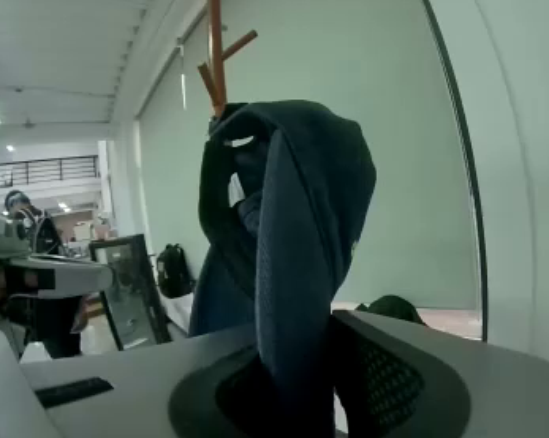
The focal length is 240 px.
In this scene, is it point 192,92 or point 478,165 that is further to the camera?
point 192,92

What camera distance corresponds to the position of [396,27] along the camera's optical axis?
54.8 centimetres

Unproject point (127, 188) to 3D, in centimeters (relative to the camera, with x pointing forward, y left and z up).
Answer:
(372.7, 238.0, 42.2)

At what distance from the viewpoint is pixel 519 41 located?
20.3 centimetres

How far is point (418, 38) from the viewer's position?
50.9 centimetres

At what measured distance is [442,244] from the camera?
2.026ft

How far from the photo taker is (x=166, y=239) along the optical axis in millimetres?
2904

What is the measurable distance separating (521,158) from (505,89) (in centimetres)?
13.4

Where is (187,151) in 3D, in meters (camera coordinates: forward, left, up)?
(2.037, 0.767, 0.566)

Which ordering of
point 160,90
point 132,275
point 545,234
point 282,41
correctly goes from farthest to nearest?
point 160,90
point 132,275
point 282,41
point 545,234

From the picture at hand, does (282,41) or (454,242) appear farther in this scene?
(282,41)

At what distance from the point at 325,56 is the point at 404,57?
0.325m

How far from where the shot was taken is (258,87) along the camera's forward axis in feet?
3.576

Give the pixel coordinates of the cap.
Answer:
[288, 241]

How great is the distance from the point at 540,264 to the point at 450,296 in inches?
15.23

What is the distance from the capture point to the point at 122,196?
398.4cm

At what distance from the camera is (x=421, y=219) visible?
0.651 meters

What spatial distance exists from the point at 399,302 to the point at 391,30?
3.035ft
